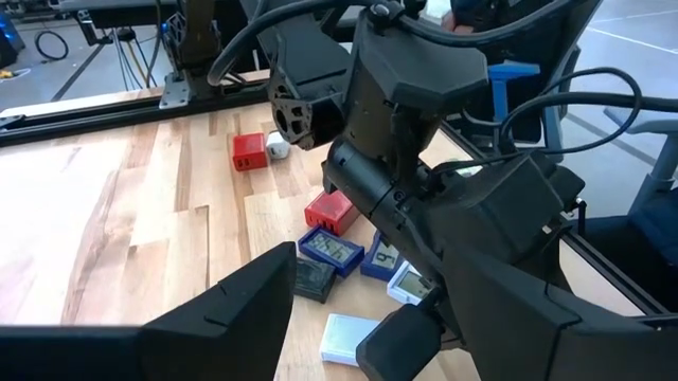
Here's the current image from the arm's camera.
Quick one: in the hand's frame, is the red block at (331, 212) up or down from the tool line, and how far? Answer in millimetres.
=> Down: 91 mm
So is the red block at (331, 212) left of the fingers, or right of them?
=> Left
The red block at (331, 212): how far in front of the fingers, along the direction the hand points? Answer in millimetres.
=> About 247 mm
